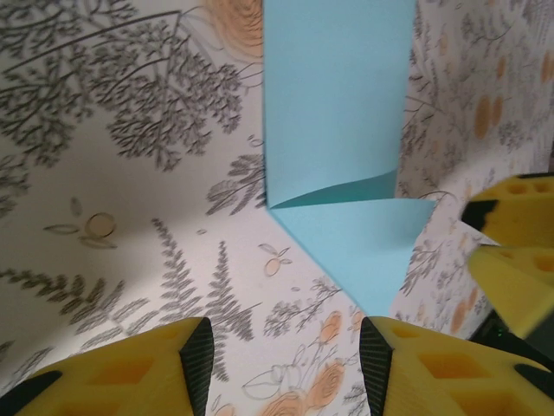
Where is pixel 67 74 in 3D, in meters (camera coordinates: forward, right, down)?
(0.085, -0.054, -0.034)

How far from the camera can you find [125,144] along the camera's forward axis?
98mm

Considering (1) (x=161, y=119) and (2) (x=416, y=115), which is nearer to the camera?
(1) (x=161, y=119)

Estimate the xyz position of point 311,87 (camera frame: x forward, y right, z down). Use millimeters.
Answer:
(145, 13, -52)

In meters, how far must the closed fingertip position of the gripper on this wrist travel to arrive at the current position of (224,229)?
0.048

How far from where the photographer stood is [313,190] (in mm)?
158

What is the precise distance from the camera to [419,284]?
0.867 feet

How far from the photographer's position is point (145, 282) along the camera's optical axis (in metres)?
0.109

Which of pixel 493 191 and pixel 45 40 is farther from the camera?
pixel 493 191

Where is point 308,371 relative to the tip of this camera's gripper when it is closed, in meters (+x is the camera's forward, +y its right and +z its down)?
(0.088, 0.014, 0.054)

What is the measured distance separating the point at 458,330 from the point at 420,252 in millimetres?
170

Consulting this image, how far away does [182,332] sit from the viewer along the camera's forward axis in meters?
0.079

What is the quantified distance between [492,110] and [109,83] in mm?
337

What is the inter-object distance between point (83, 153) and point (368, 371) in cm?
9.5

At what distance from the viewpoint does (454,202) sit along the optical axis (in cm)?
28.6

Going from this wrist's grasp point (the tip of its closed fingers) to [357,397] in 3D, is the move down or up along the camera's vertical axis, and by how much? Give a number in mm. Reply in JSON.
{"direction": "down", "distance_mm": 93}

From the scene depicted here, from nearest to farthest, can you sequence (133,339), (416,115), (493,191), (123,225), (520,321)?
(133,339) < (123,225) < (520,321) < (493,191) < (416,115)

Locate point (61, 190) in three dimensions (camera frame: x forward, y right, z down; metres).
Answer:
(0.089, -0.058, -0.005)

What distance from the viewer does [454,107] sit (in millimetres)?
252

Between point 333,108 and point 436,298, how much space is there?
22.1 centimetres

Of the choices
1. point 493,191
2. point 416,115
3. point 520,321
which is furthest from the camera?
point 416,115

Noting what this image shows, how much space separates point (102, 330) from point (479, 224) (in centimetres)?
20.0

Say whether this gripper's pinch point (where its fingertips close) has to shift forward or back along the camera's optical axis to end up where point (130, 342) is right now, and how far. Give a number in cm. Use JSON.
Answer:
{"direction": "back", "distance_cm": 1.9}

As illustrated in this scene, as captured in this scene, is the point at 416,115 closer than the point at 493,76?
Yes

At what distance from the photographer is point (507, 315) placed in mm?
154

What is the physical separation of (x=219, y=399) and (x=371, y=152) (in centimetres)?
14.2

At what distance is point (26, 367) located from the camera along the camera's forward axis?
0.090 m
